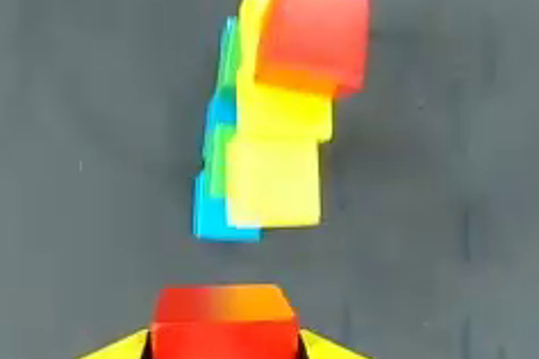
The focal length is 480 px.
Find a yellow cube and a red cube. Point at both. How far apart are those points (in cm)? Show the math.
Yellow cube: pixel (269, 169), depth ≈ 16.4 cm
Red cube: pixel (314, 30), depth ≈ 14.1 cm
Difference in the image plane ≈ 4.4 cm
Depth difference = 16.4 − 14.1 = 2.3 cm
Distance = √(difference in the image plane² + depth difference²) = √(4.4² + 2.3²) = 5.0 cm
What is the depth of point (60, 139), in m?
0.241
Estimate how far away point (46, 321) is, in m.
0.231
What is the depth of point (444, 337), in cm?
26.1
